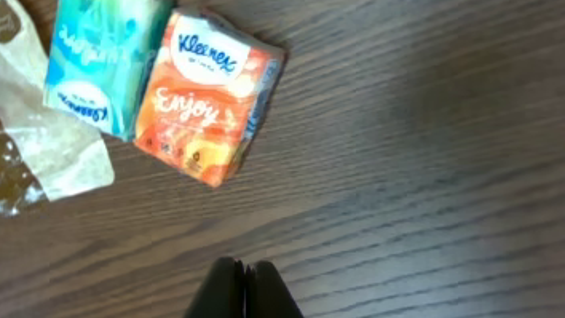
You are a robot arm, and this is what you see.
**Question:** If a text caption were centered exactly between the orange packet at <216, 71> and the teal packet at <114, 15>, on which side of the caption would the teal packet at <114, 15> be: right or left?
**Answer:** left

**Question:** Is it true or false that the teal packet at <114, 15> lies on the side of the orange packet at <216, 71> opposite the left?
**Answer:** false

